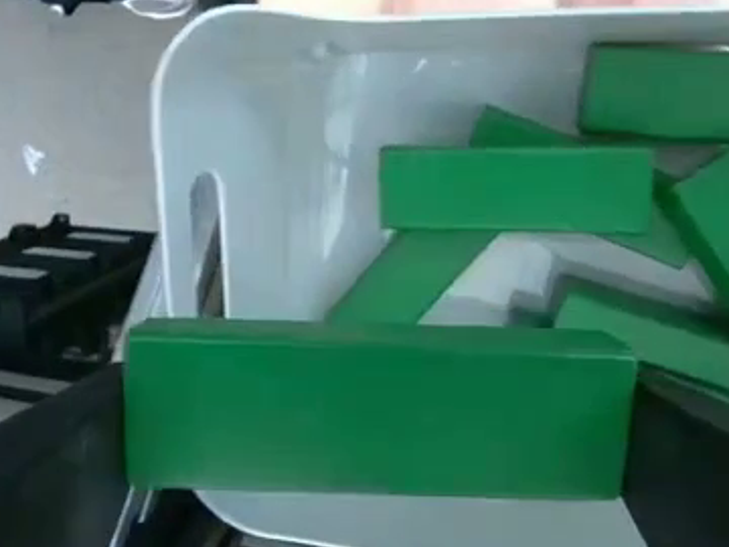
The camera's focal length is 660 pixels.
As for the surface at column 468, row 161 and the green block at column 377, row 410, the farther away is the surface at column 468, row 161.
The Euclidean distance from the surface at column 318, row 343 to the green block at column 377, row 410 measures 13mm.
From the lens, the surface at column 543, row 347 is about 96mm away.
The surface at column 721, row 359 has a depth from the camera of 196mm.
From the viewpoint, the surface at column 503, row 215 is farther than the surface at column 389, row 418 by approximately 100mm.
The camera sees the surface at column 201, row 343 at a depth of 93mm.
